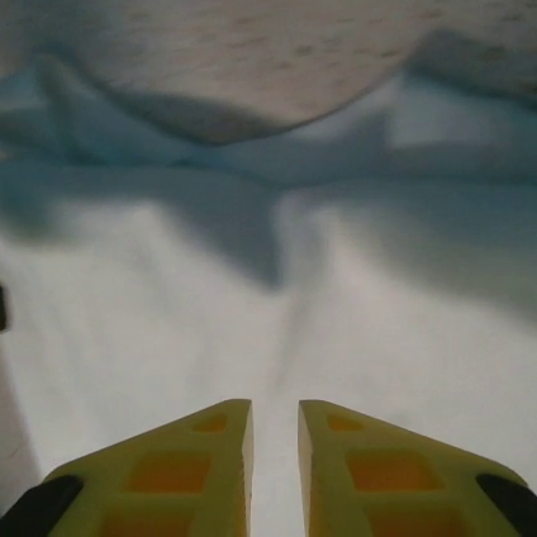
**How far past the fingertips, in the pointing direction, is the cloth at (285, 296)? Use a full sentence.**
Along the gripper's pointing direction, the cloth at (285, 296) lies ahead of the fingertips by 0.041 m.

